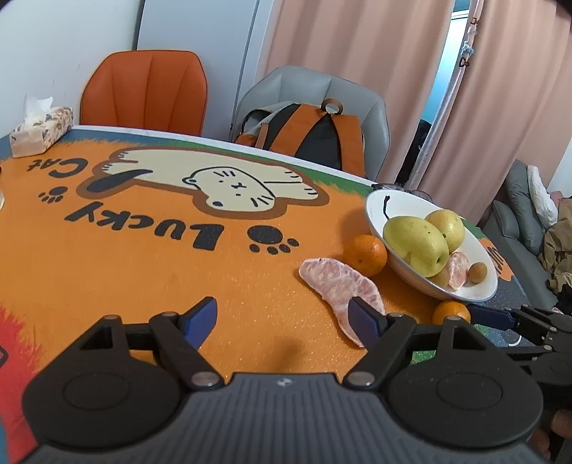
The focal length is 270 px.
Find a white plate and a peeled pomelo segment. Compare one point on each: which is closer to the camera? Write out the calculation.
White plate: at (402, 203), depth ≈ 36.0 cm
Peeled pomelo segment: at (338, 282), depth ≈ 22.6 cm
Compare the depths: 22.6 < 36.0
Closer: peeled pomelo segment
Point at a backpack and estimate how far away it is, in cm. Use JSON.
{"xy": [302, 131], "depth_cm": 66.7}
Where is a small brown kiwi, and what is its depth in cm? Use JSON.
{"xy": [477, 271], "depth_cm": 26.6}
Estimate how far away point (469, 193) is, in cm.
154.2
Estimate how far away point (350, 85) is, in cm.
74.1
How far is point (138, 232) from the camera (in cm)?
23.5
